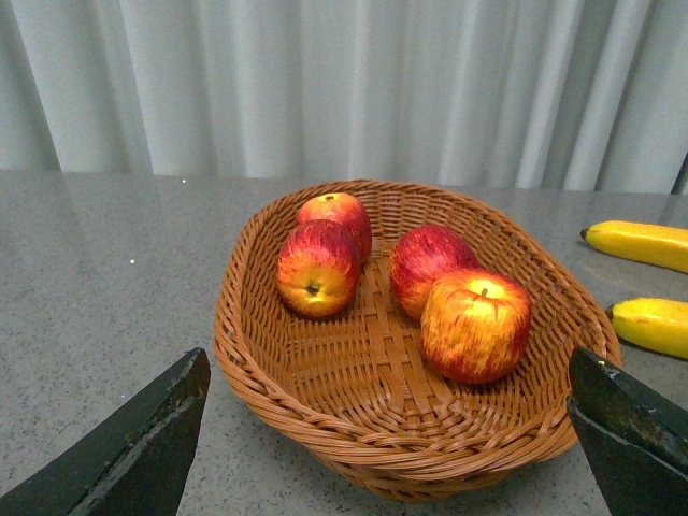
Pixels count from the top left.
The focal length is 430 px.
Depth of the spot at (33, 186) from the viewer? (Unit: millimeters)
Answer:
623 mm
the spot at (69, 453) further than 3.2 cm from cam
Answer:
Yes
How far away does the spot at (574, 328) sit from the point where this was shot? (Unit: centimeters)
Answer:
26.6 cm
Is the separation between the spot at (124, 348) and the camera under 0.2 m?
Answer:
No
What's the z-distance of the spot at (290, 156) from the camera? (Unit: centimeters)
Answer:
68.1 cm
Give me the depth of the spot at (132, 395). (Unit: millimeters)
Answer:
284 mm
